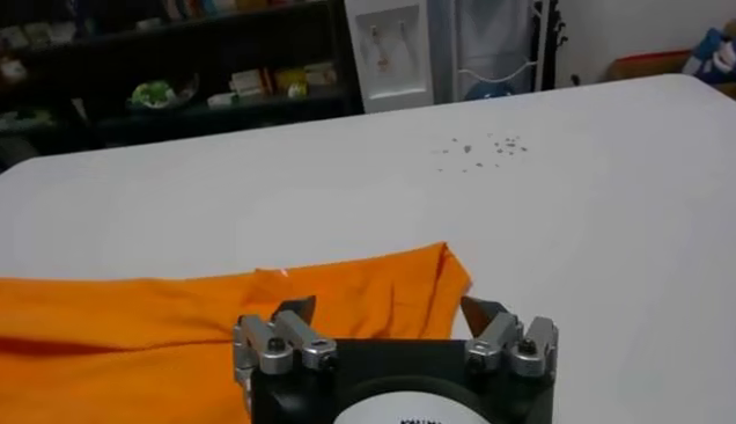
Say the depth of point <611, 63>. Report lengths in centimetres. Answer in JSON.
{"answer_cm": 176.3}
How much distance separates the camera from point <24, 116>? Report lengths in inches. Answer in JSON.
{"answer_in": 85.1}
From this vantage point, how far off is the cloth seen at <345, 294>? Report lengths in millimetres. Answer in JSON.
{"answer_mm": 338}
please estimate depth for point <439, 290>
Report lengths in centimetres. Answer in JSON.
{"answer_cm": 32.5}
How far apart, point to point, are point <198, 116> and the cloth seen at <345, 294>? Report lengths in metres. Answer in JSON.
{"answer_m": 1.762}
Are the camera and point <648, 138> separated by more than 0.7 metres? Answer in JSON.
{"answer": false}
